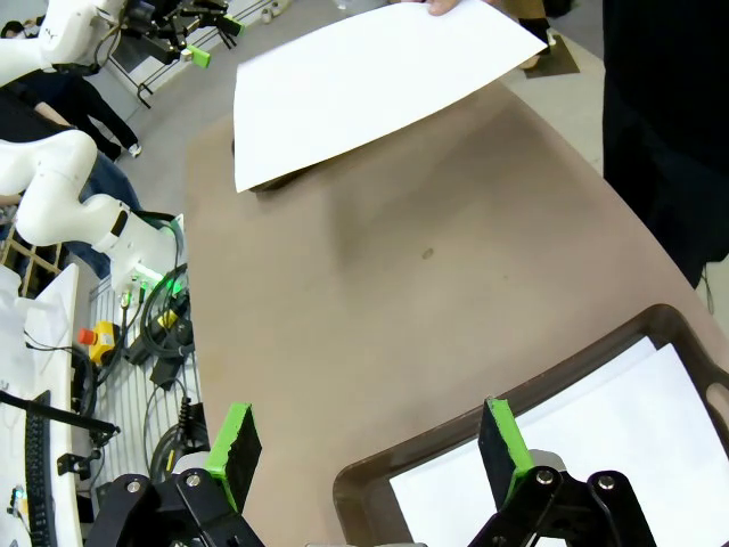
Comparing the surface at 292,202 and the surface at 441,481, the smaller distance from the camera belongs to the surface at 441,481.
From the lens, the surface at 612,393 is about 33.9 cm away.
Measured from the camera, the farther of the surface at 513,486 and the surface at 418,405 is the surface at 418,405.
In this image, the depth of the surface at 54,302 is roughly 99.8 cm.
From the viewpoint of this photo, the surface at 384,459 is 38.0 cm away.
